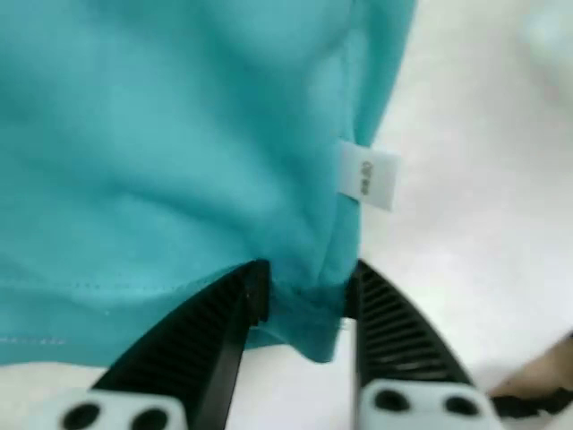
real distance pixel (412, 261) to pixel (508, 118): 5 cm.
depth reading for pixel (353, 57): 10 cm.
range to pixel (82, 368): 13 cm.
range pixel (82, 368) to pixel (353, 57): 12 cm.
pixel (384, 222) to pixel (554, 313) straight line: 7 cm.
